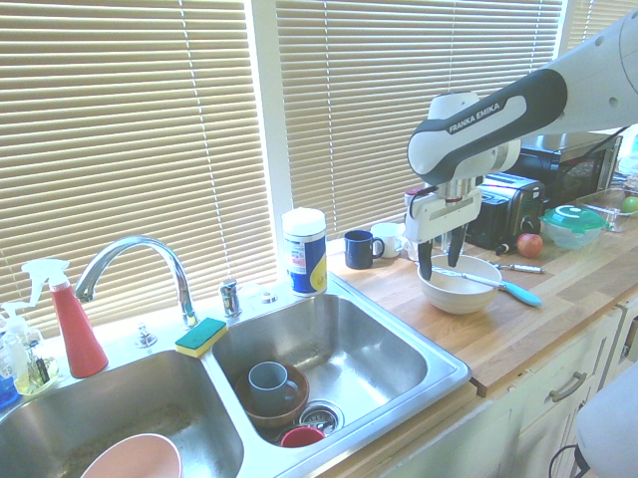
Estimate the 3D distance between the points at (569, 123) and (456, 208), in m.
0.34
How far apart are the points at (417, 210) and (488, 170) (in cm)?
13.6
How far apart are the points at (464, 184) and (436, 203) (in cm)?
5.9
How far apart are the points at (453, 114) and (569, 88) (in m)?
0.25
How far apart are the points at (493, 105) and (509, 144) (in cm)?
14.4
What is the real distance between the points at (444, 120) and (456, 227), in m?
0.31
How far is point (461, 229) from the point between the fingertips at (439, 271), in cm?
9.7
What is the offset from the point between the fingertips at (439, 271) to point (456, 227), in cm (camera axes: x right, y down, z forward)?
3.0, -9.1, -1.6
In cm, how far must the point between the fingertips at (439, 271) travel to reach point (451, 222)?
11.4
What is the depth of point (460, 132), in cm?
52.8
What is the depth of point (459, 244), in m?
0.82
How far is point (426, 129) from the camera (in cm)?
58.0
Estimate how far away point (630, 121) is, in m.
0.42
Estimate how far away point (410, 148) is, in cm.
61.1
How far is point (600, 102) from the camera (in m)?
0.41
